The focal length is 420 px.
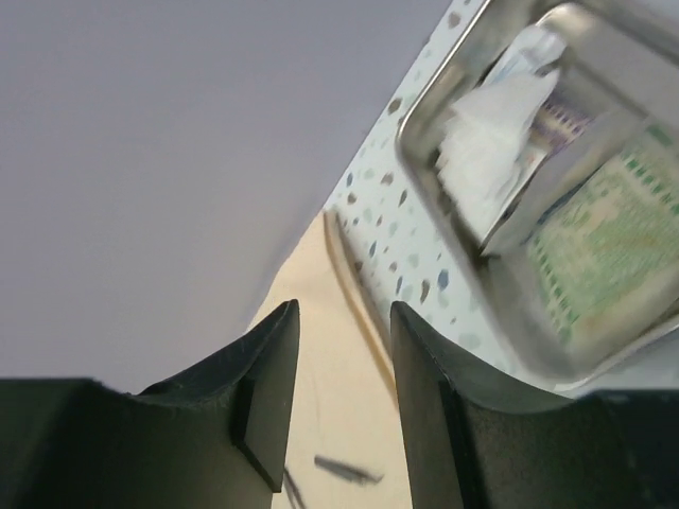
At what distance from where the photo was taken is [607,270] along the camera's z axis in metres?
0.19

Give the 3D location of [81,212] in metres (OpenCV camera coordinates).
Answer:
(-0.287, -0.052, 0.444)

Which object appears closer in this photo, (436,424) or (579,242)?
(436,424)

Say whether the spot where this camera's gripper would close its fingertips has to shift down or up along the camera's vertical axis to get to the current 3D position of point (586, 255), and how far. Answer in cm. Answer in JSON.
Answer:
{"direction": "up", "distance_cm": 2.1}

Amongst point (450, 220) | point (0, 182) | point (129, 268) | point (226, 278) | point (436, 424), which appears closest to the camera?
point (436, 424)

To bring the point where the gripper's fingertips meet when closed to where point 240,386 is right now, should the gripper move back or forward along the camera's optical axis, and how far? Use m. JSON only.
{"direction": "back", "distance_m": 0.075}

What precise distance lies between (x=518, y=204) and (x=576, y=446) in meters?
0.24

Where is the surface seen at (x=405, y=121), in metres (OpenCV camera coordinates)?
(0.047, -0.113, 0.337)

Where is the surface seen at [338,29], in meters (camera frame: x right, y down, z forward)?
(-0.008, -0.212, 0.379)

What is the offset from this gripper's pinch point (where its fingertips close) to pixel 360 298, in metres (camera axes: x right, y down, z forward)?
(0.013, 0.017, 0.243)

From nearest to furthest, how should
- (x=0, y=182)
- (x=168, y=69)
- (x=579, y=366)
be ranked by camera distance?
1. (x=579, y=366)
2. (x=168, y=69)
3. (x=0, y=182)

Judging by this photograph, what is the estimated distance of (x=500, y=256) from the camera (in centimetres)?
26.5

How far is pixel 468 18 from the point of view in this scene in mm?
361

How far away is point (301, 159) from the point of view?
47.3 cm

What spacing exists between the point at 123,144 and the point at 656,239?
430 millimetres

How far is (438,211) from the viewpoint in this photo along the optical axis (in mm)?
297

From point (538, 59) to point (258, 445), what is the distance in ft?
0.99

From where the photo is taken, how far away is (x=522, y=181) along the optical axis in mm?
247

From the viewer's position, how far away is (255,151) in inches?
17.67

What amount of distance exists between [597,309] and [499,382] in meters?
0.14

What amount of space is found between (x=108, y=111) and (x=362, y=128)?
0.25 m

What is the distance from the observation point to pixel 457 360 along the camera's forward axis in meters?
0.09

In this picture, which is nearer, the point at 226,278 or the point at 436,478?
the point at 436,478

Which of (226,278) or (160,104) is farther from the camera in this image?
(226,278)

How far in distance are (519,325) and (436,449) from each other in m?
0.18

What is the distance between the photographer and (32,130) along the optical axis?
37.1 cm

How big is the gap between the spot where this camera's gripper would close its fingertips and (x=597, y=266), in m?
0.12
